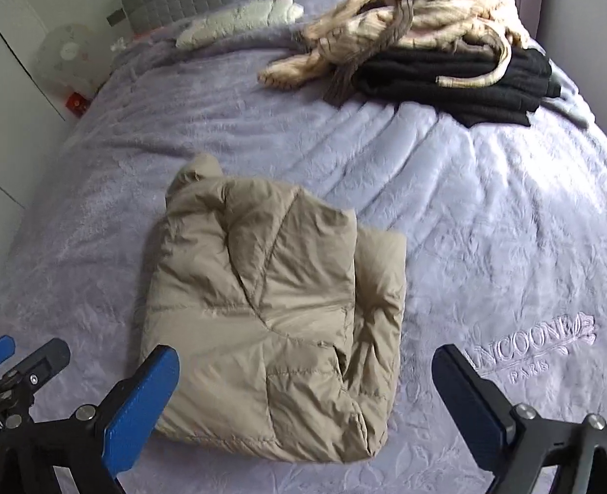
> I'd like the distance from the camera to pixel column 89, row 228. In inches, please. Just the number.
18.0
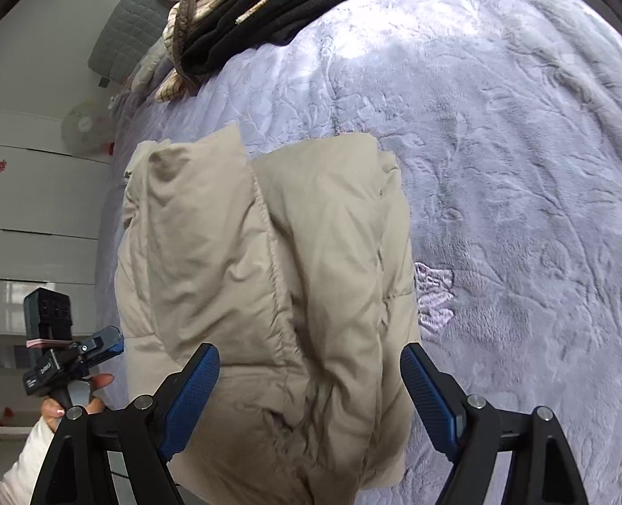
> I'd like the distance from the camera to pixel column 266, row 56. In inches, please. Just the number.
11.9
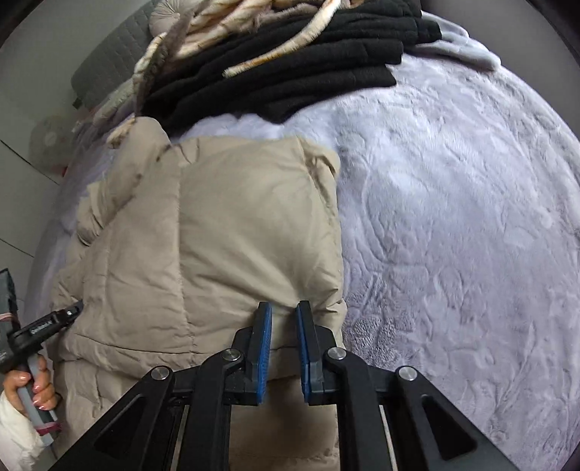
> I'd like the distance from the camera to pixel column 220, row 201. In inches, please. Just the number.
5.4
